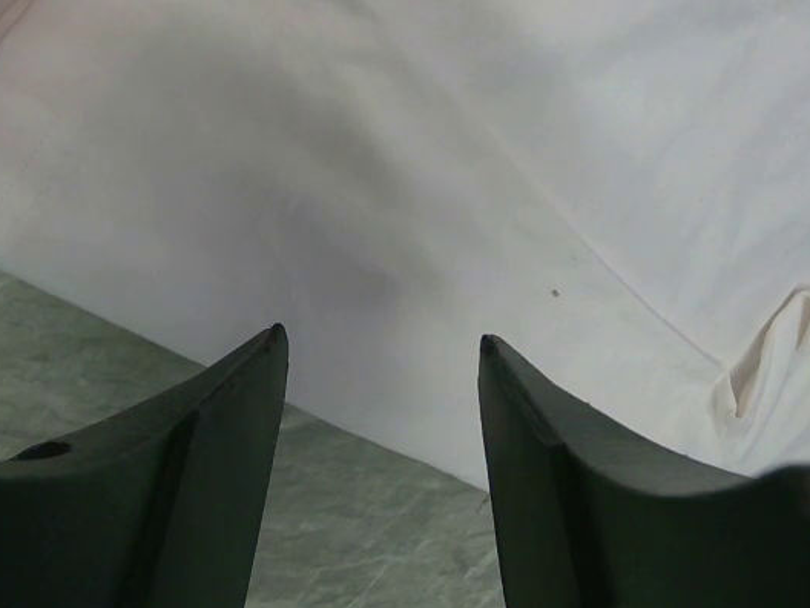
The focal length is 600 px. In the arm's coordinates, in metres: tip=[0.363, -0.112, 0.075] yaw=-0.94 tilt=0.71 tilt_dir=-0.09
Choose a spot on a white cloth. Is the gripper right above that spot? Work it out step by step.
White cloth: pixel (355, 123)
Spot straight below the gripper: (296, 268)
Offset right in the picture ≈ 0.021 m
Offset up in the picture ≈ 0.046 m
Picture right, in the arm's axes = (cos(yaw), sin(yaw)) = (cos(-0.94), sin(-0.94)) = (0.590, -0.808)
Picture up, in the arm's axes = (-sin(yaw), cos(yaw)) = (0.808, 0.590)
Move = offset right × picture right + offset up × picture up = 0.021 × (0.590, -0.808) + 0.046 × (0.808, 0.590) = (0.050, 0.010) m
Target = tip + move = (0.363, -0.112) + (0.050, 0.010) = (0.413, -0.102) m
Distance to move = √(0.050² + 0.010²) = 0.051 m
Lined up (within 0.02 m)? 0.051 ≥ 0.02, so no
